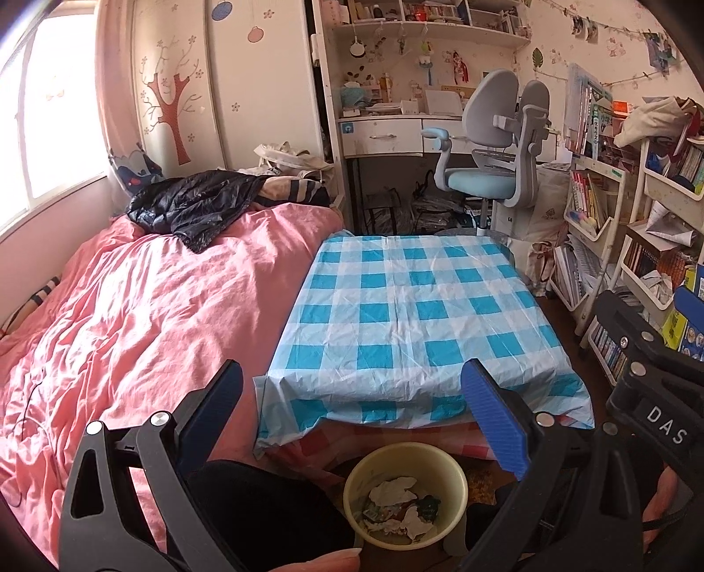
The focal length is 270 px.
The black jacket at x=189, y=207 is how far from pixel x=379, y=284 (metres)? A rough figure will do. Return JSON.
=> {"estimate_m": 0.78}
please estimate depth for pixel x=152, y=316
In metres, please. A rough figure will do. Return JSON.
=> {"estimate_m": 0.47}
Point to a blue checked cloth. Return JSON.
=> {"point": [414, 317]}
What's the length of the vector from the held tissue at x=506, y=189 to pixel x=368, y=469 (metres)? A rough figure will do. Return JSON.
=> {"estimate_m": null}
